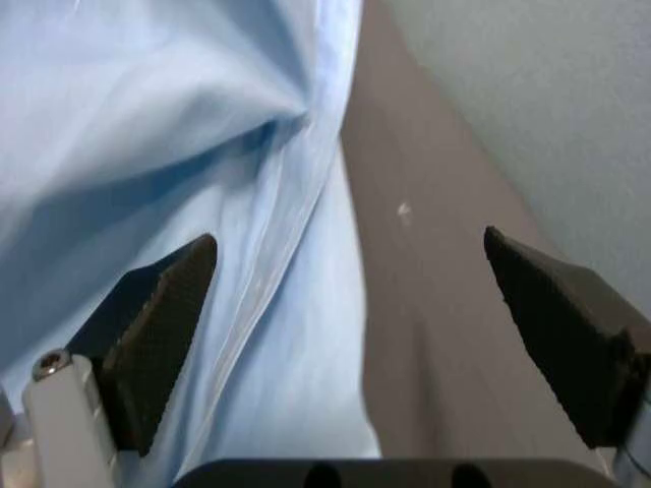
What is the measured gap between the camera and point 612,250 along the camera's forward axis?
1.164 feet

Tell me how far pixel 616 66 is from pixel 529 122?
0.079 metres

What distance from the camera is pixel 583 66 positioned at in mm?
332

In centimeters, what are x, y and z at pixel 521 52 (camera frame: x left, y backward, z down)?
(-22.0, -36.3, -16.1)

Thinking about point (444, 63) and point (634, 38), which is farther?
point (444, 63)

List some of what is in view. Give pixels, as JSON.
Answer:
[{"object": "shirt", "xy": [154, 153]}, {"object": "dark seat", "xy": [427, 305]}]

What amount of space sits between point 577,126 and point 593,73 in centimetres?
3.9

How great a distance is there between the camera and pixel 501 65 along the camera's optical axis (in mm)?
378

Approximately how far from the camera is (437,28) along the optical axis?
41.2 centimetres

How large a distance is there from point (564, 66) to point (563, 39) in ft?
0.067

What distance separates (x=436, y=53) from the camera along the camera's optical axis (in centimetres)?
42.1

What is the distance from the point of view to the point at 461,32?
39.6cm

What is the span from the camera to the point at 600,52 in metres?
0.321

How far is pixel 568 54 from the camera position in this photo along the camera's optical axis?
1.107ft

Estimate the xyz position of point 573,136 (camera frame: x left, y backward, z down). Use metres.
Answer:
(-0.270, -0.352, -0.088)

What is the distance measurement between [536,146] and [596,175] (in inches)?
2.41
